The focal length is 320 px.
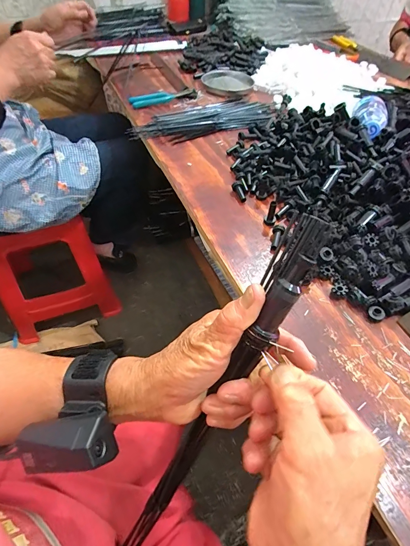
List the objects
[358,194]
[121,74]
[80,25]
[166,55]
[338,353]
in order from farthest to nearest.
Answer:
[166,55], [121,74], [80,25], [358,194], [338,353]

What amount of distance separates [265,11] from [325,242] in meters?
1.063

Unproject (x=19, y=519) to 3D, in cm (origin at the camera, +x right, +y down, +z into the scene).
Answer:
(-17.2, 22.9, 30.0)

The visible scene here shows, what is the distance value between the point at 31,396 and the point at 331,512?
0.222 meters

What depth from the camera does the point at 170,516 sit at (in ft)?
1.482

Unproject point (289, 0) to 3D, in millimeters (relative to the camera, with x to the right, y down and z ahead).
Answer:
(303, -973, 1154)

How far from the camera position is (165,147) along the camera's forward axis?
0.631 metres

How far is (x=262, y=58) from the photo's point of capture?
89.4 centimetres

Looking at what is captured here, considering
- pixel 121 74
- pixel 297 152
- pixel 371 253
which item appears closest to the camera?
pixel 371 253

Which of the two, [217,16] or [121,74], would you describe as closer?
[121,74]

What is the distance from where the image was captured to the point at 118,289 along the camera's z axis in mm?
1253

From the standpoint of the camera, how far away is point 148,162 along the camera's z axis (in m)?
0.868

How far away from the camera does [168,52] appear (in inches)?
38.64

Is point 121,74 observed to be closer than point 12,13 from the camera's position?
Yes

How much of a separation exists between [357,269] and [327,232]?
68mm

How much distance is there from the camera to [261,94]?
31.47 inches

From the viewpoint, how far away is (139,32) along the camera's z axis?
1.106 meters

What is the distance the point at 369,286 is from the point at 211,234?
0.726 feet

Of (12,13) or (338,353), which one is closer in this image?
(338,353)

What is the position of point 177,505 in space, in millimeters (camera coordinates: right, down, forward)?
(-40, 337, 468)

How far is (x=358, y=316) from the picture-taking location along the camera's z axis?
389mm

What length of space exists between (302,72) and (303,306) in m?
0.731

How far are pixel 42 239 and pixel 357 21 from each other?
1.611 m
